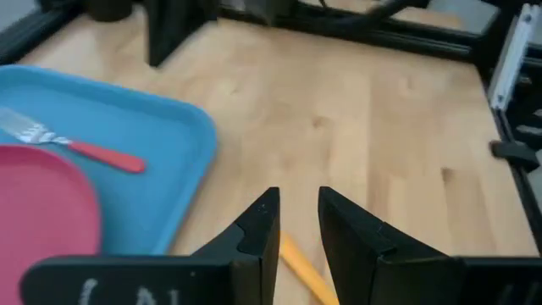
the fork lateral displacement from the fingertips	left: 31.9 centimetres
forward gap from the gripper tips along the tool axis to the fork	23.2 centimetres
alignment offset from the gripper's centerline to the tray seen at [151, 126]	left: 17.0 centimetres and down: 3.1 centimetres
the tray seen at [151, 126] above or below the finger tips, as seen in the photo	above
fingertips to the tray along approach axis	25.1 centimetres
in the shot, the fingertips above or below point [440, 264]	above
